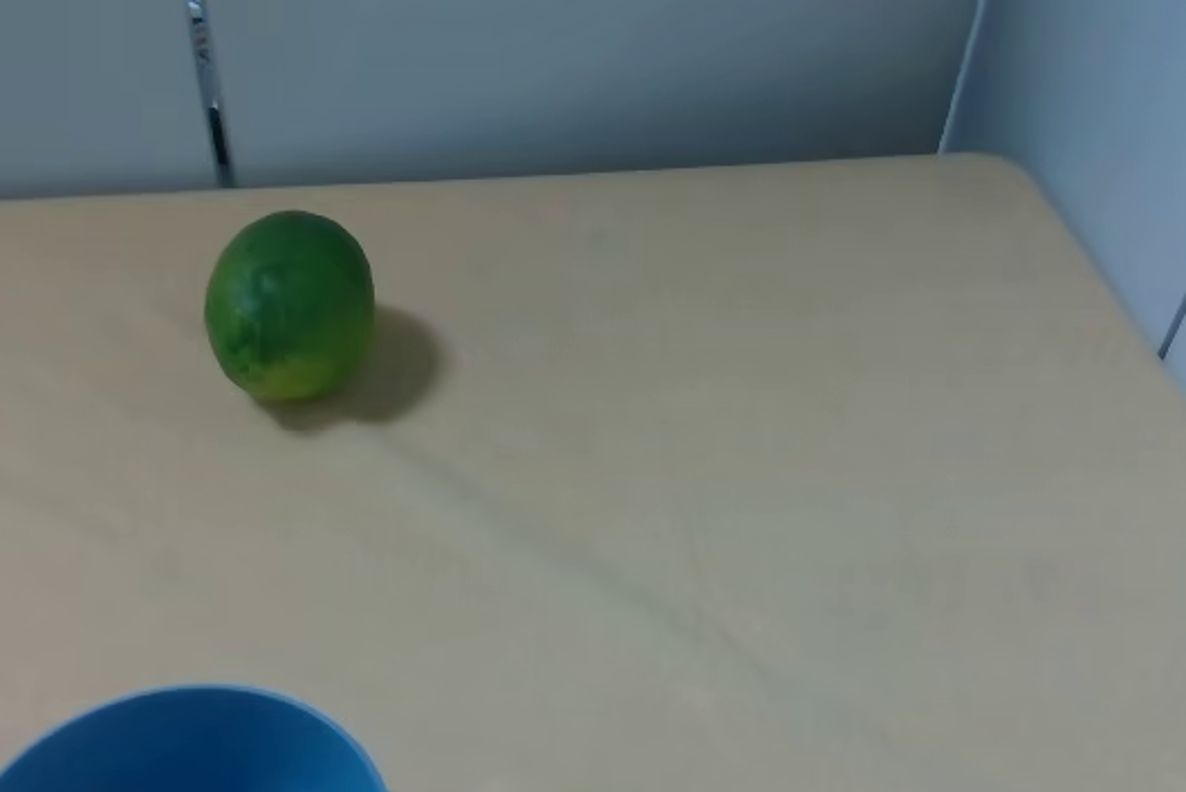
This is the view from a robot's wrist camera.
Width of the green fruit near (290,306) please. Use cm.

6.6

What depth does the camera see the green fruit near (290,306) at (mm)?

512

